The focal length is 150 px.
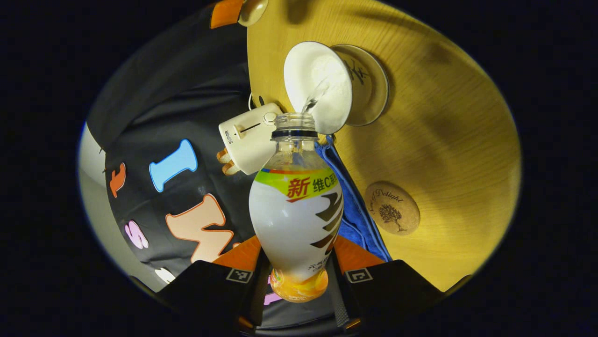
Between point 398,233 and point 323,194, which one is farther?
point 398,233

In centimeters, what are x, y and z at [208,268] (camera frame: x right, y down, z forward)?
(-5.4, 6.5, 5.7)

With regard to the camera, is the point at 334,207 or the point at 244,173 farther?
the point at 244,173

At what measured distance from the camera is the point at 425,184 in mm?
111

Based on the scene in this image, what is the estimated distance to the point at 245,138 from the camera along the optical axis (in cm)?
33.0

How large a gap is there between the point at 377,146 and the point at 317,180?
0.111 m

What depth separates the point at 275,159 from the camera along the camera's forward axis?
0.091 m

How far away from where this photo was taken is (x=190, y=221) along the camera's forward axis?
0.496 m

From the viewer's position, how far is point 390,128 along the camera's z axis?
124 millimetres

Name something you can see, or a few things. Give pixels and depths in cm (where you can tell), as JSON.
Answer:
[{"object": "coaster", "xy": [391, 208], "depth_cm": 17.1}, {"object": "blue towel", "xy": [359, 211], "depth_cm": 22.5}, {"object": "water bottle", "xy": [296, 220]}, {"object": "worktop", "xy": [444, 117]}, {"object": "teacup", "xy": [318, 91]}]

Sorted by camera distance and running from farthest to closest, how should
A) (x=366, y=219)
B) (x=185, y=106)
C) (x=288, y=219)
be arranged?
(x=185, y=106)
(x=366, y=219)
(x=288, y=219)

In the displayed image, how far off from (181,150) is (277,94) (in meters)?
0.571

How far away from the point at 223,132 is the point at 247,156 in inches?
3.69

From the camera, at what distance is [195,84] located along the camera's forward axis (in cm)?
61.4

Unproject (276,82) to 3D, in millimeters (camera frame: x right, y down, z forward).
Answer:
(-63, -261, 327)

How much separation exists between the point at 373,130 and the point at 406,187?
82 mm

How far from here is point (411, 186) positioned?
12.9 centimetres

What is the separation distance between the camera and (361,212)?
22.5cm
